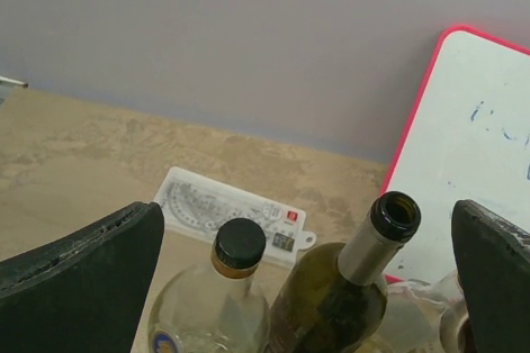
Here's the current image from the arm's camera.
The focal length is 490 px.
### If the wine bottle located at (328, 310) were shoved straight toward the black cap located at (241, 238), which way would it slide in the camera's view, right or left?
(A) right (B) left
B

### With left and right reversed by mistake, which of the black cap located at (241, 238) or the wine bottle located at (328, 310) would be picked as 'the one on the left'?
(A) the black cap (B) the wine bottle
B

